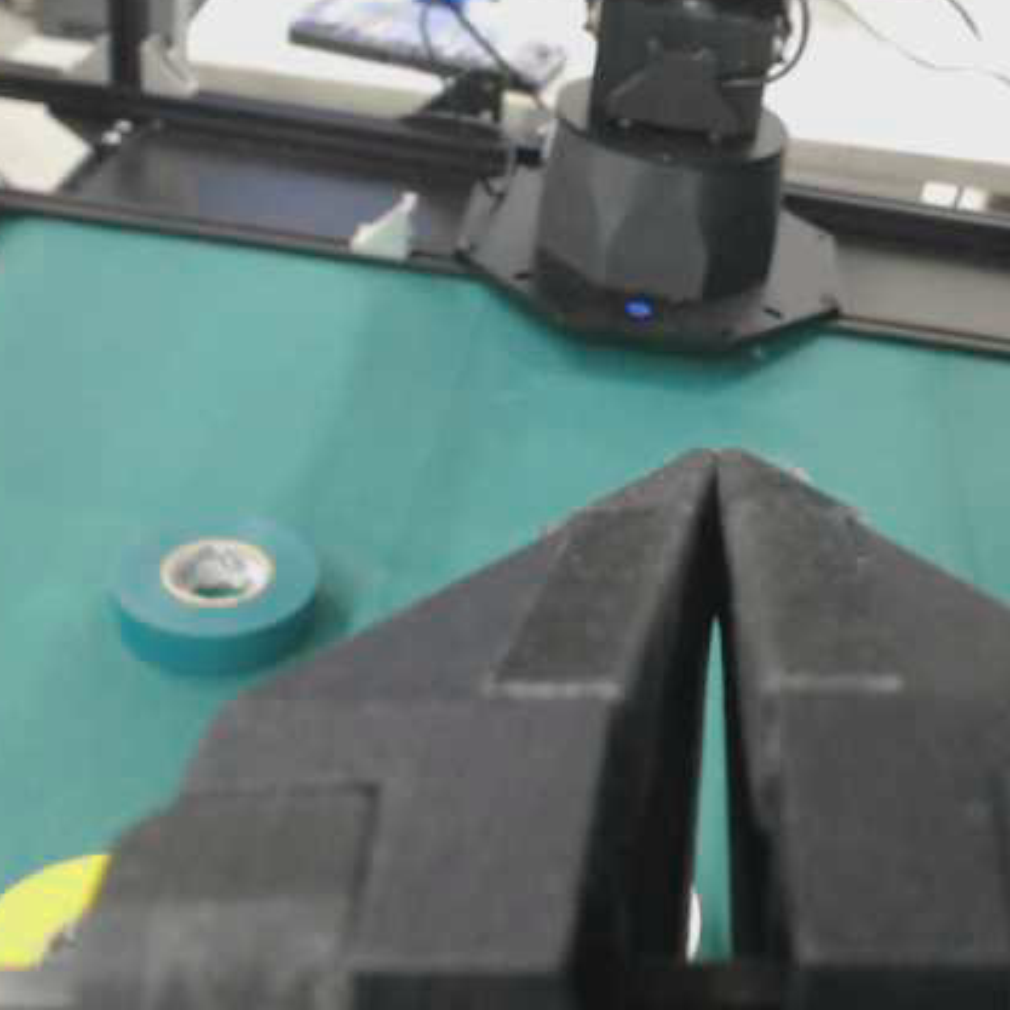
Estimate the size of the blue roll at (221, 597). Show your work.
Actual span ≈ 6.6 cm
Opposite edges: (117, 607), (315, 589)
Span in the image = √((315 − 117)² + (607 − 589)²) = 199 px
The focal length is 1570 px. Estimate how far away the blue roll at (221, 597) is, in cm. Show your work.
Distance = focal length × actual span / span in the image = 1570 × 6.6 / 199 = 52.1 cm
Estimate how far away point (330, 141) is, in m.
0.939
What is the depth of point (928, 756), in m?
0.083
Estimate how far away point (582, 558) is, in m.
0.118
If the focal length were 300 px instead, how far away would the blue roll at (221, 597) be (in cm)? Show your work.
Distance = focal length × actual span / span in the image = 300 × 6.6 / 199 = 9.9 cm
